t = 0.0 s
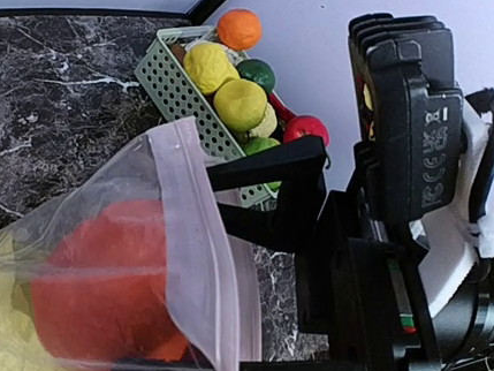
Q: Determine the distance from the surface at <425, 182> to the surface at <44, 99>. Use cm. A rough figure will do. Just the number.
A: 44
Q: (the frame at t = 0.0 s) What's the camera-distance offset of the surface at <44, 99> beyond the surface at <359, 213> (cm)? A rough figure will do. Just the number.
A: 26
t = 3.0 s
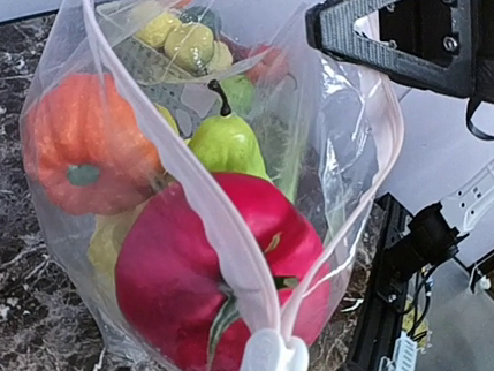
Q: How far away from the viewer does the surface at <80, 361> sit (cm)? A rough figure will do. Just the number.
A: 30
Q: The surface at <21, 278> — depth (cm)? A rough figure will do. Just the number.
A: 32
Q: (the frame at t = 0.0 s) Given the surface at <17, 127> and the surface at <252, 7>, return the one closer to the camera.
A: surface at <17, 127>
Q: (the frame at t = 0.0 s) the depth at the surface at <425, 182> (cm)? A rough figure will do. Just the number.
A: 13
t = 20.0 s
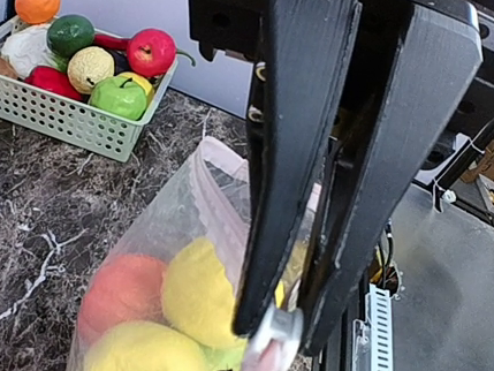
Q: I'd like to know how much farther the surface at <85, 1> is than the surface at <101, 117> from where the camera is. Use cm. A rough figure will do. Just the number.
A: 20
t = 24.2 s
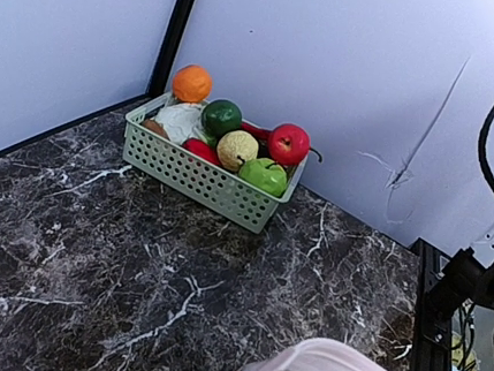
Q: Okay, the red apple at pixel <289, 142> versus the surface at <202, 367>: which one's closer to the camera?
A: surface at <202, 367>
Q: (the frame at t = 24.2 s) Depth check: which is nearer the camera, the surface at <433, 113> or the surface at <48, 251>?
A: surface at <48, 251>
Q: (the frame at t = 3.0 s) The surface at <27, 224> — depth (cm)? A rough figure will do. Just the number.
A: 35
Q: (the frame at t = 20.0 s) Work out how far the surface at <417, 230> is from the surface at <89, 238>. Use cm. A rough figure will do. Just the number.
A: 58
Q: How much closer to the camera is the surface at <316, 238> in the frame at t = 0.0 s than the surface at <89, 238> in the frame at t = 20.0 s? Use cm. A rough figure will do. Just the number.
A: 24
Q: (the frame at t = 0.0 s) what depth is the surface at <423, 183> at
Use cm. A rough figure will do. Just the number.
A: 13
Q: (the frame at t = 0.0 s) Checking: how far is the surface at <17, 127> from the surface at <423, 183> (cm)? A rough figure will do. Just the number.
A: 41
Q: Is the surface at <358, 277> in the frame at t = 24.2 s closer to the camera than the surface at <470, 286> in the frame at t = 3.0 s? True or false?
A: true
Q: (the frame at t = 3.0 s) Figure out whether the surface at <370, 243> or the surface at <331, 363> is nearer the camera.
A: surface at <331, 363>
